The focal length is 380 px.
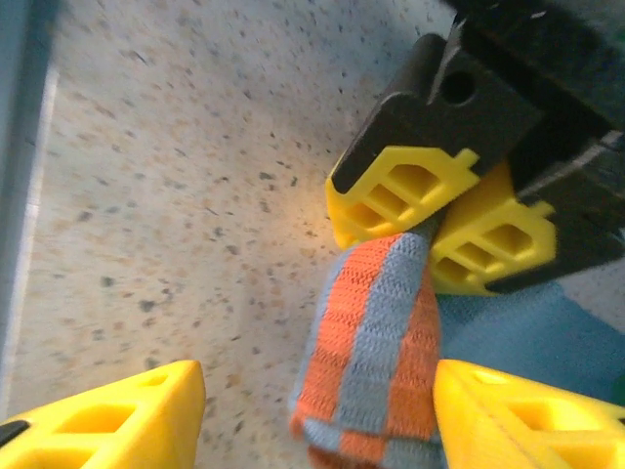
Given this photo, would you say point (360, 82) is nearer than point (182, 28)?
No

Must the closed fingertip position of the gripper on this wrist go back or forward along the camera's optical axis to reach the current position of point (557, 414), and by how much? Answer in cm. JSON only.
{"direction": "back", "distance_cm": 2.4}

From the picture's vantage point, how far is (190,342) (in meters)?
0.115

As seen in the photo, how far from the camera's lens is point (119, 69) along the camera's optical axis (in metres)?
0.124

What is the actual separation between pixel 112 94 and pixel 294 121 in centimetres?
6.2

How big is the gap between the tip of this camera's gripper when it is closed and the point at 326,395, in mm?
7

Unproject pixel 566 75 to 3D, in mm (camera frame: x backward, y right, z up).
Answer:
(-58, 39, 25)

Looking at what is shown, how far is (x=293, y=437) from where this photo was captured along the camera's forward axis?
0.121m

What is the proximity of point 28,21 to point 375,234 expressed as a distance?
0.124 m

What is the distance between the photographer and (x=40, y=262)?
10.4 cm

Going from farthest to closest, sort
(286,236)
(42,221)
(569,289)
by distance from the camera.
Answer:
(569,289), (286,236), (42,221)

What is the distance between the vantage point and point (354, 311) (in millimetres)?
103

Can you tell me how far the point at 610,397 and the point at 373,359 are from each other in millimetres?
152

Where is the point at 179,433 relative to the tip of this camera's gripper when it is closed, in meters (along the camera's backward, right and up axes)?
(0.015, -0.029, -0.005)

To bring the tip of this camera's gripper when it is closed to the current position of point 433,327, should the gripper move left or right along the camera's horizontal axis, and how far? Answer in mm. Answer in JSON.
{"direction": "right", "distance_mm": 31}

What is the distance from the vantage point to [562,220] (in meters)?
0.076

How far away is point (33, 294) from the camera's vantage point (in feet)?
0.334

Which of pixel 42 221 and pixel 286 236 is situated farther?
pixel 286 236

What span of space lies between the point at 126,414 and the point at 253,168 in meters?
0.087

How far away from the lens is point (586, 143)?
6.7 cm

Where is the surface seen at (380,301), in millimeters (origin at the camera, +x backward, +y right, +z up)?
(-101, 18, -17)

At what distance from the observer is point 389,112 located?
0.076 m

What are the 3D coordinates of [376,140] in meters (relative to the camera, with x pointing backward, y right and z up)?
(-0.083, 0.014, 0.021)

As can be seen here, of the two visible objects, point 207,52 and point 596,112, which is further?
point 207,52

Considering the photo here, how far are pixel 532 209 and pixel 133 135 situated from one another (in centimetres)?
11.4

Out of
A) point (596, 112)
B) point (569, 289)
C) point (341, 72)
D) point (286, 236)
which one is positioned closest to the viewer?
point (596, 112)

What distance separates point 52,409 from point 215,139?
0.092m
